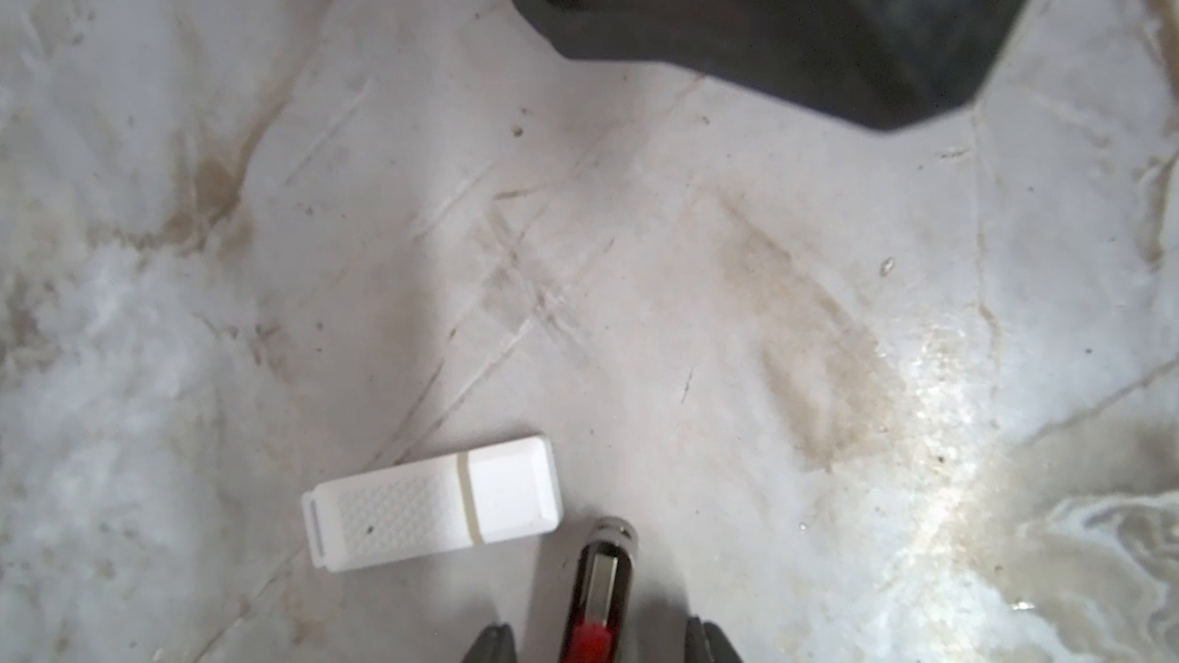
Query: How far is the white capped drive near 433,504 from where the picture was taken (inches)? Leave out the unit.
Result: 3.8
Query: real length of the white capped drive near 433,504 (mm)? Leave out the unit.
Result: 54
